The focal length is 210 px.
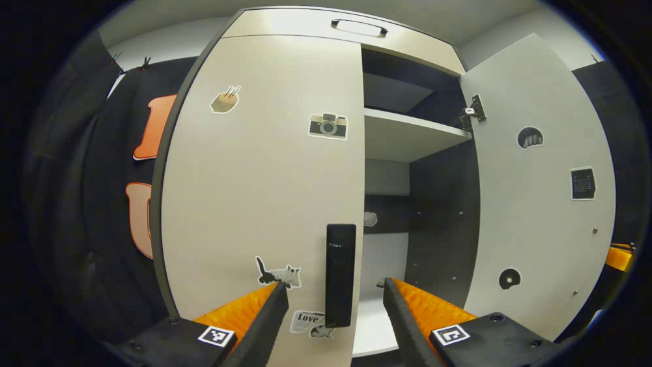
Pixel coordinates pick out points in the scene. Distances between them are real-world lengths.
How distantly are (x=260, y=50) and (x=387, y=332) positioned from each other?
638mm

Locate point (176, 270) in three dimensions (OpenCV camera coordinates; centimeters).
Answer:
(-19.5, 12.5, 19.6)

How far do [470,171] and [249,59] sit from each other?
454mm

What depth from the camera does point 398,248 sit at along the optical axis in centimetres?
55.6

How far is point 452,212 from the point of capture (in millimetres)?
386

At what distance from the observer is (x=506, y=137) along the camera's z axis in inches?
9.84

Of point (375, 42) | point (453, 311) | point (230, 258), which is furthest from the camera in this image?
point (375, 42)

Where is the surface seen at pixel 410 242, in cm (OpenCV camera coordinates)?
(24.3, 19.5, 54.8)

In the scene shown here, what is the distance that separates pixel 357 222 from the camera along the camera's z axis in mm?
238

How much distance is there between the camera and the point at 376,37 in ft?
1.020

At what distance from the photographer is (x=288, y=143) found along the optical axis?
0.796 feet

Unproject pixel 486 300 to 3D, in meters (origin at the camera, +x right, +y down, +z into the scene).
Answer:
(0.290, 0.240, 0.234)

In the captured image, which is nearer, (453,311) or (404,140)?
(453,311)

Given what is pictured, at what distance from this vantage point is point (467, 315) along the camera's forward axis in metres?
0.070

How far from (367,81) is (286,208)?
1.306 feet

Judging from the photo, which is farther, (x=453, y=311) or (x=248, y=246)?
(x=248, y=246)

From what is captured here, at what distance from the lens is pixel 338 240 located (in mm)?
196

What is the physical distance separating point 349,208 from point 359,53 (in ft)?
0.968

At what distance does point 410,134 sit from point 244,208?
31.5 centimetres

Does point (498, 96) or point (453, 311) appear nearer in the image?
point (453, 311)

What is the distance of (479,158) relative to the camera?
0.309 meters

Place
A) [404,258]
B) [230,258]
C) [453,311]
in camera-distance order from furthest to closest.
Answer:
[404,258]
[230,258]
[453,311]

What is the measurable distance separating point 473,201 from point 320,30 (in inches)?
18.51
